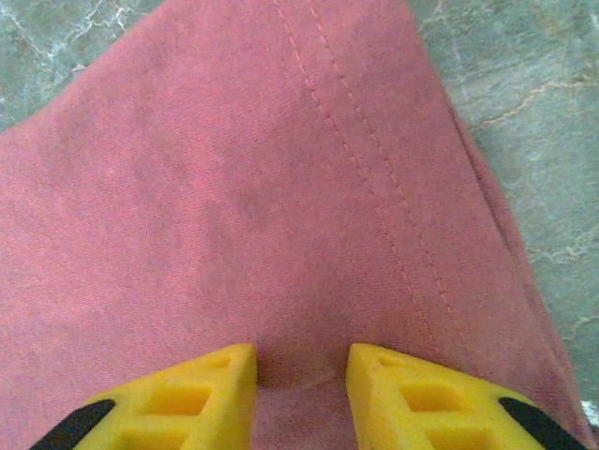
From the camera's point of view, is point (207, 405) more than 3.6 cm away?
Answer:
Yes
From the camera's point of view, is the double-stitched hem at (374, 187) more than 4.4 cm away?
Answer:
Yes
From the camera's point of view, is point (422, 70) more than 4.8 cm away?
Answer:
Yes
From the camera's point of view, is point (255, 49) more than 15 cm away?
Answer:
No
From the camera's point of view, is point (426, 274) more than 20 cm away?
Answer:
No
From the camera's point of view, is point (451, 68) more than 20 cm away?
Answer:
No
